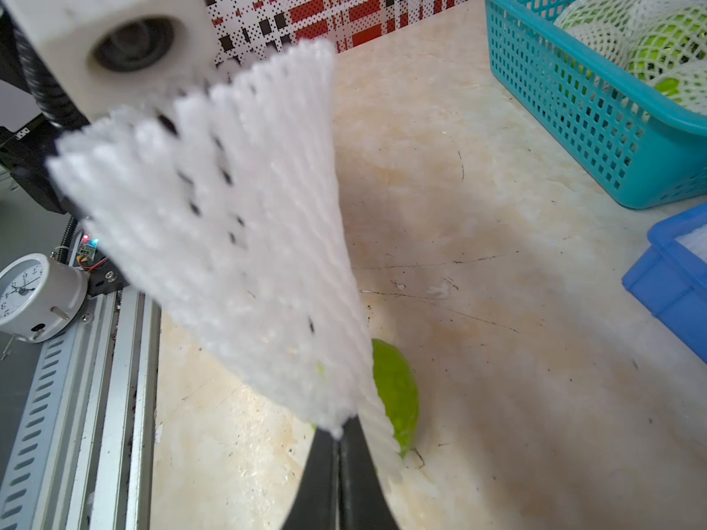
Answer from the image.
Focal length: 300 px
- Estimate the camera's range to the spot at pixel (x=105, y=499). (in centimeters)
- Approx. 22.2 centimeters
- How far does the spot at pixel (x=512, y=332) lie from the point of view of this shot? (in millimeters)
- Approx. 250 millimeters
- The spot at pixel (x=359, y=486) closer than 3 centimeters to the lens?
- No
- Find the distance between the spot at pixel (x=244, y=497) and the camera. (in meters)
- Approx. 0.213 meters
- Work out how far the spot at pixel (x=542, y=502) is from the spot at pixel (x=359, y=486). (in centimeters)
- Approx. 19.3 centimeters
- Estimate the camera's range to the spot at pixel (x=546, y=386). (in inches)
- Approx. 8.9 inches
